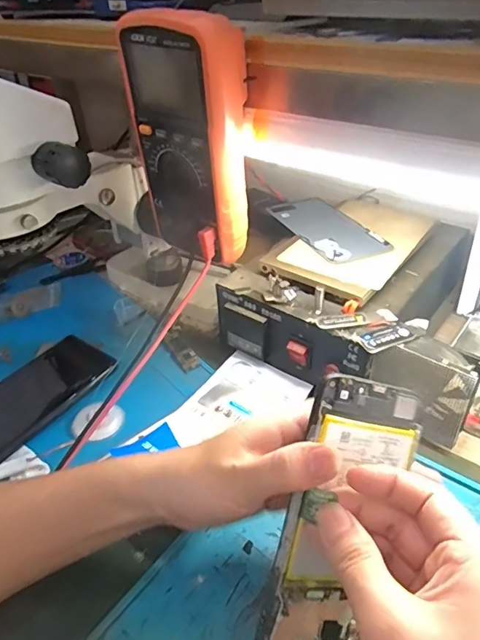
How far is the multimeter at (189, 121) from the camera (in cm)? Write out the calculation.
Edges: (188, 9), (191, 256)
Real size: about 18.9 cm
Apparent size = sqrt((191 - 188)^2 + (256 - 9)^2) = 247 px
Focal length: about 480 px
Depth = focal length * real size / apparent size = 480 * 18.9 / 247 = 36.7 cm
